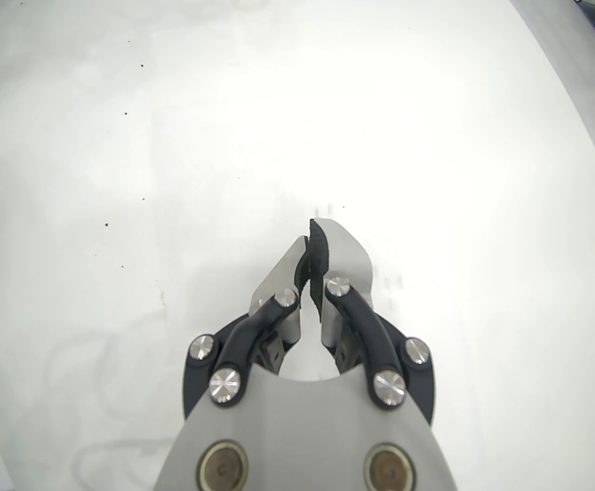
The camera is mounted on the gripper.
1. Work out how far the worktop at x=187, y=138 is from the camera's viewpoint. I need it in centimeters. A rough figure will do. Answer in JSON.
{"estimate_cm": 16}
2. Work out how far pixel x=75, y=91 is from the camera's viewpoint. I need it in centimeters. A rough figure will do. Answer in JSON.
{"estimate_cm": 16}
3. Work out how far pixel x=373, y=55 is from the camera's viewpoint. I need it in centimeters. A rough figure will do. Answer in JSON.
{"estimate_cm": 19}
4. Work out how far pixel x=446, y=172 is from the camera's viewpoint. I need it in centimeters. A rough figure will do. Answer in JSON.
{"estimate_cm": 17}
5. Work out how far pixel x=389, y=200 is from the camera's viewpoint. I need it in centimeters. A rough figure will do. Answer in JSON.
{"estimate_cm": 16}
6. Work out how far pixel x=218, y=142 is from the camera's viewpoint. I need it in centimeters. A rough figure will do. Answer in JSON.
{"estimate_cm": 16}
